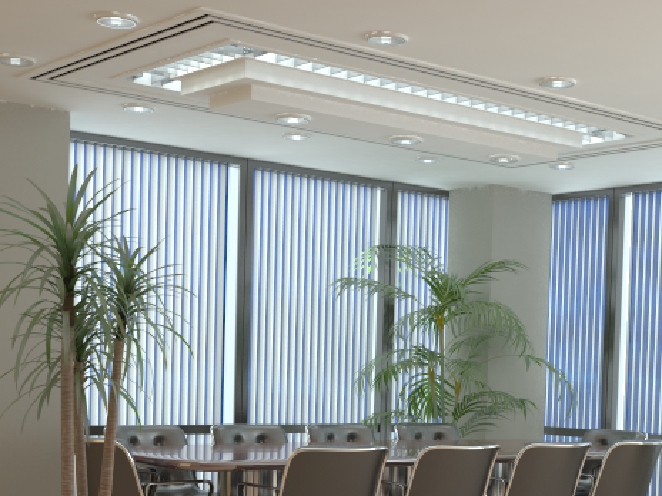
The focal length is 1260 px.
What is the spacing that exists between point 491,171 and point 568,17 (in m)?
4.78

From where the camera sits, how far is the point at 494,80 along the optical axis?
7.70m

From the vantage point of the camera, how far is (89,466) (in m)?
7.08

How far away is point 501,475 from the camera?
902 centimetres

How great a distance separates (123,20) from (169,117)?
8.58ft

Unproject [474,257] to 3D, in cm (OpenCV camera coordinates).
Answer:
(136, 9, 1192)

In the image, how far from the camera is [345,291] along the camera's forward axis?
11648 mm

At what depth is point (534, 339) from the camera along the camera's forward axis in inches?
474

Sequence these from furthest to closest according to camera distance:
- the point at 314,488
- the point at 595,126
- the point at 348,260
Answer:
1. the point at 348,260
2. the point at 595,126
3. the point at 314,488

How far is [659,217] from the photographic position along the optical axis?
11.5 meters

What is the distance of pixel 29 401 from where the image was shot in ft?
29.2

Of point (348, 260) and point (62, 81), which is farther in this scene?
point (348, 260)

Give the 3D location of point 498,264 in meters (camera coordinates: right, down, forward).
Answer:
(1.47, 0.14, 11.02)

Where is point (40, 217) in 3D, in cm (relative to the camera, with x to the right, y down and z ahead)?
(-109, -11, 490)

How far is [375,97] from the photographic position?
8098 mm

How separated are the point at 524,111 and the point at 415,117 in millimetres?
789

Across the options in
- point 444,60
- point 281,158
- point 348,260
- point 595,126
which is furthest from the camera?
point 348,260

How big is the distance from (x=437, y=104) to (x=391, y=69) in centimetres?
96

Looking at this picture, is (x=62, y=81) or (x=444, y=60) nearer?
(x=444, y=60)

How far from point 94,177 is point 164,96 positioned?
73.6 inches

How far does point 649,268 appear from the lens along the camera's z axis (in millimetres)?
11506

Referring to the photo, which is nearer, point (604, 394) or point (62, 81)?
point (62, 81)

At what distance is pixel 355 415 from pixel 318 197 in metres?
2.03
